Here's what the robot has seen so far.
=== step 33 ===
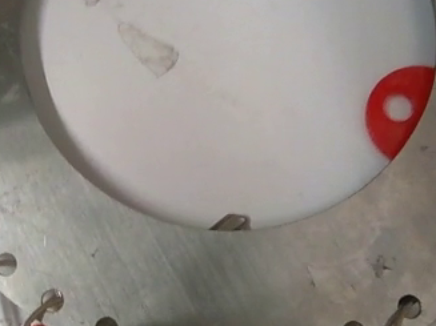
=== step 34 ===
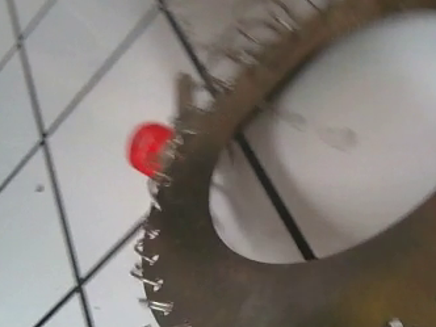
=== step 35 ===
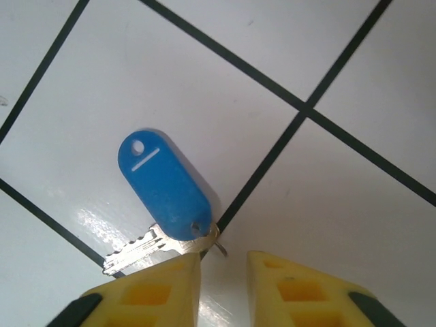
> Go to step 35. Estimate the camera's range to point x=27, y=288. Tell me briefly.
Maybe 11.8 centimeters.
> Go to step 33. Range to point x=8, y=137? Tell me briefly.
It's roughly 10.8 centimeters from the lens.
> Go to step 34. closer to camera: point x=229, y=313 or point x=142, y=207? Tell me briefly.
It's point x=229, y=313.
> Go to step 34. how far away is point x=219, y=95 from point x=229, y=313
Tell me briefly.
It comes to 10.7 centimeters.
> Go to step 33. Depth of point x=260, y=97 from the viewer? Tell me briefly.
About 11.4 centimeters from the camera.
